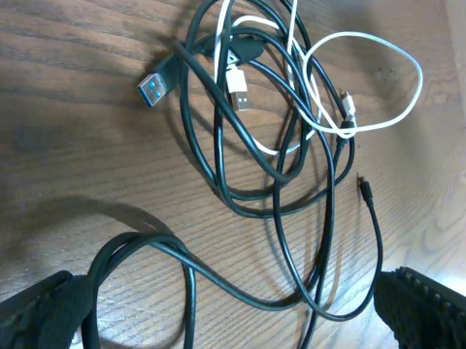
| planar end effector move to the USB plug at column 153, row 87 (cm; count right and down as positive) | -4, -4 |
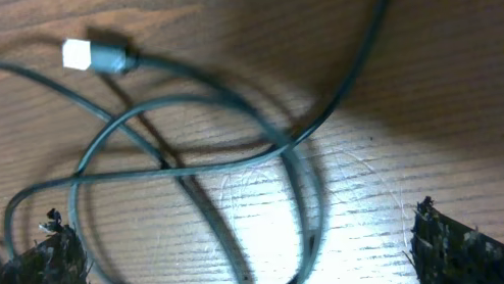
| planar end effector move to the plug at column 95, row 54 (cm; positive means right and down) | -7, -4 |
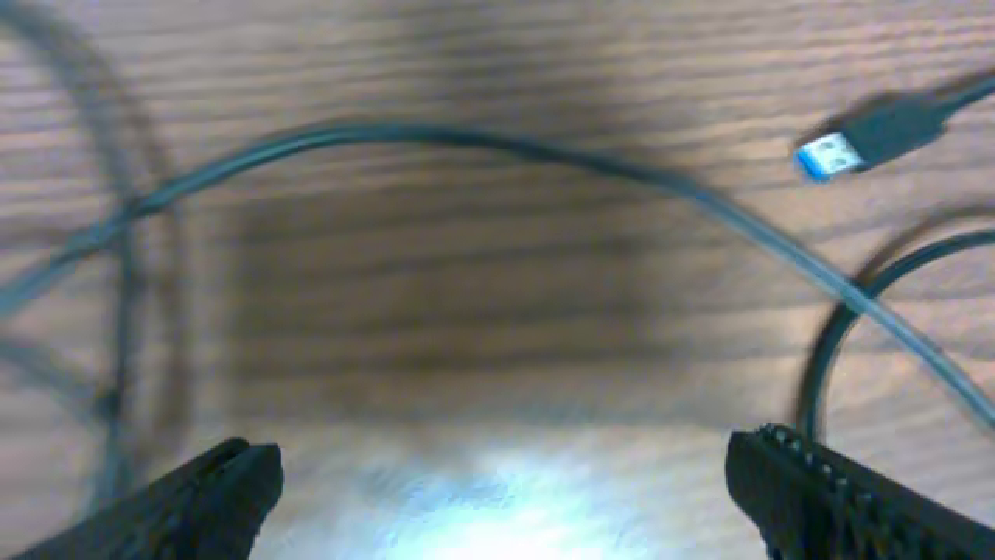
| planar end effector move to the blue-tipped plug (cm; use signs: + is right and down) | 10, -4 |
